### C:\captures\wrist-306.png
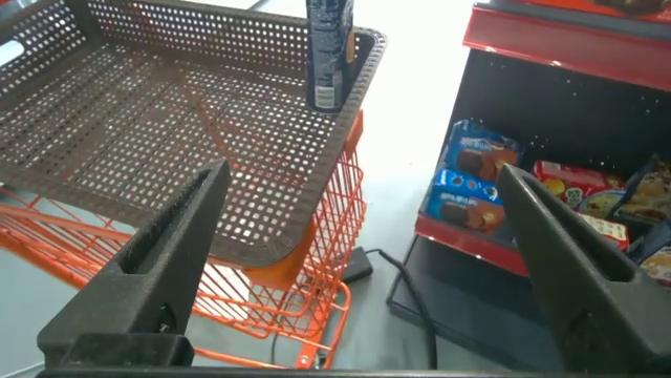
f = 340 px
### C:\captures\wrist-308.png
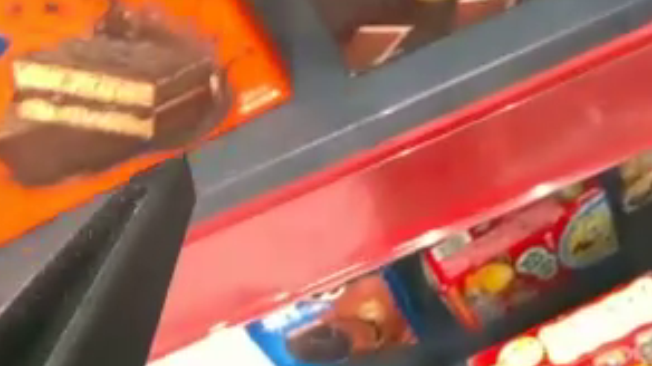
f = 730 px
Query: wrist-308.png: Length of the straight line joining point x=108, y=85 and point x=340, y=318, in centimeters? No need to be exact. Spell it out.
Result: Forty centimetres.
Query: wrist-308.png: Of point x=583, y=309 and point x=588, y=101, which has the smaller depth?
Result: Point x=588, y=101.
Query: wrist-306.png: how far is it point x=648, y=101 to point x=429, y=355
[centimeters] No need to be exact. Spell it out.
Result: Seventy-nine centimetres.
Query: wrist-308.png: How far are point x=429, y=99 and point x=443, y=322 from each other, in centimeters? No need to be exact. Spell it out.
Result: Forty-two centimetres.
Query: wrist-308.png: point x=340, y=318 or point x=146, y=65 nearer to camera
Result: Point x=146, y=65.
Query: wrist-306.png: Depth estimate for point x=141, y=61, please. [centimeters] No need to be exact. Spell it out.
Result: Fifty-four centimetres.
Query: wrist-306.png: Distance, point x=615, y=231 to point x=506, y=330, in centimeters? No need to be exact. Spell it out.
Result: Fifty-one centimetres.
